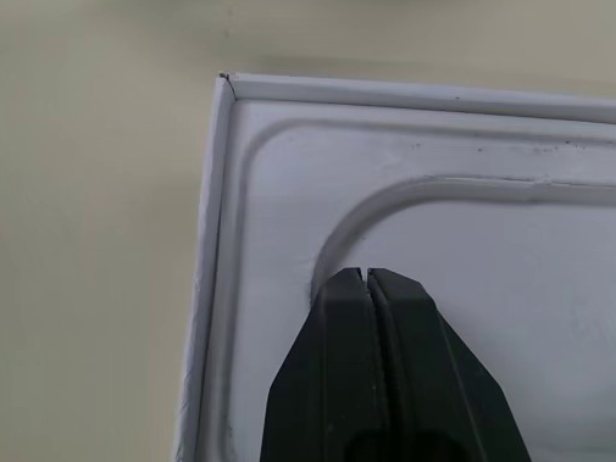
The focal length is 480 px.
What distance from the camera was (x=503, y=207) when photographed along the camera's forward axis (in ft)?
0.361

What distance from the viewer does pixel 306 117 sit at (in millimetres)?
116

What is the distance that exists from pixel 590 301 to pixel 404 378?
2.63 inches

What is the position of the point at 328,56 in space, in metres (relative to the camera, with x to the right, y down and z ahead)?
(0.006, -0.049, 0.137)

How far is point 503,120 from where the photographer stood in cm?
11.6

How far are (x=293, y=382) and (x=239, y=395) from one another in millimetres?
34

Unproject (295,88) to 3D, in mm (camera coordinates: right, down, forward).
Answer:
(-3, -34, 115)

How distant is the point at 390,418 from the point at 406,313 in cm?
1.6

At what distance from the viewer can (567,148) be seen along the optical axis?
0.373ft

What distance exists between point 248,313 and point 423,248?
1.63 inches

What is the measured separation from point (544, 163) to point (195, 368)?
90 mm

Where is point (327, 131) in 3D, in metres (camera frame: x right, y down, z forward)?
(0.005, -0.024, 0.115)

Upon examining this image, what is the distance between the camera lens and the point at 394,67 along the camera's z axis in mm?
136

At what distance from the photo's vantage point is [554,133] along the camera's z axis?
0.115 meters

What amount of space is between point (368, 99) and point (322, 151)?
0.019 metres

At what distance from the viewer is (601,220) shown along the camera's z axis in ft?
0.361

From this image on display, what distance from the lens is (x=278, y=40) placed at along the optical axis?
0.140m

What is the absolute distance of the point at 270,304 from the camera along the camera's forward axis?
100 millimetres
